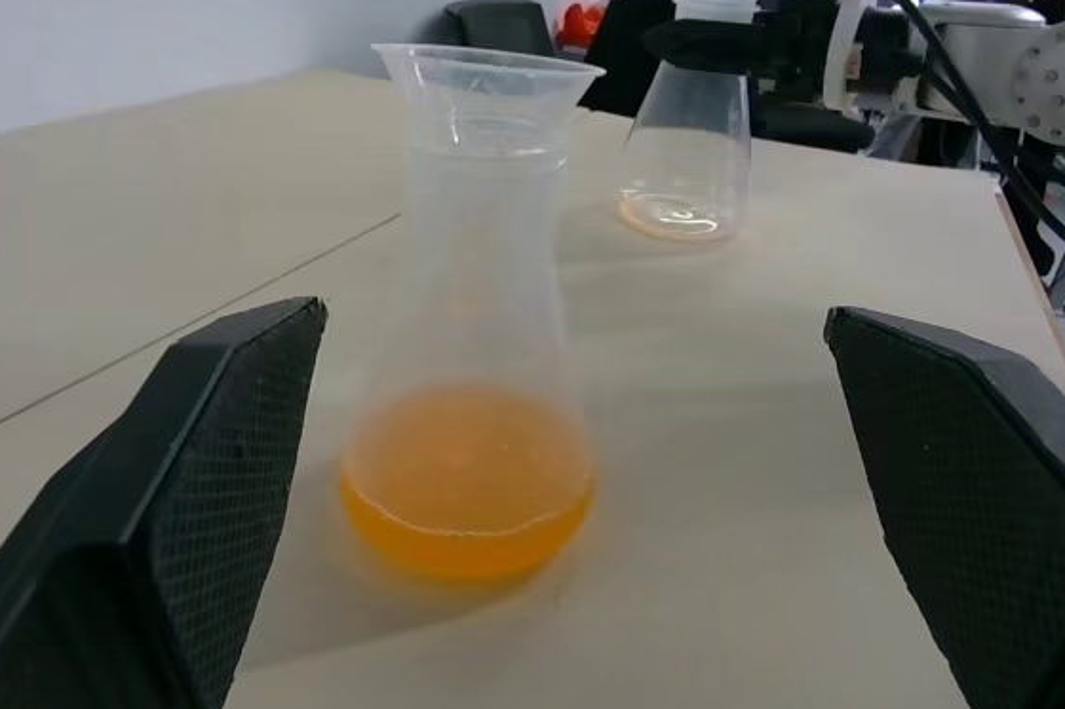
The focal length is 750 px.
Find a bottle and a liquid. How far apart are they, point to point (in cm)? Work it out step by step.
Bottle: at (695, 196), depth: about 47.4 cm
Liquid: at (461, 514), depth: about 22.2 cm
Offset across the image: about 17.7 cm
Depth offset = 47.4 - 22.2 = 25.2 cm
Distance = sqrt(offset across the image^2 + depth offset^2) = sqrt(17.7^2 + 25.2^2) = 30.8 cm
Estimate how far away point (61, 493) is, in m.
0.059
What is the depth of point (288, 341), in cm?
8.6
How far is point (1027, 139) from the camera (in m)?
0.356
